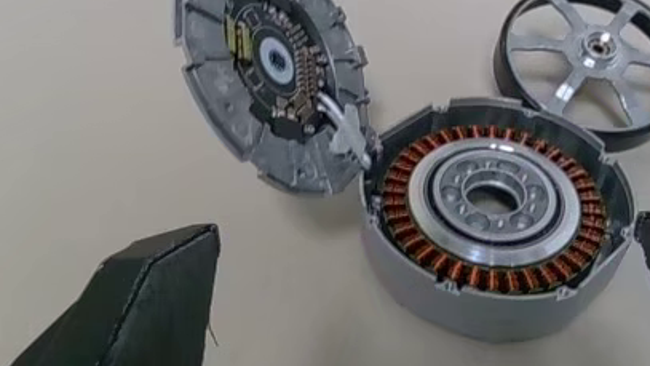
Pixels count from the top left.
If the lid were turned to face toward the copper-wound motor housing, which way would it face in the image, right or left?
right
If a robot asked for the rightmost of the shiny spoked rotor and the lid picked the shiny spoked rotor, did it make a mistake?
no
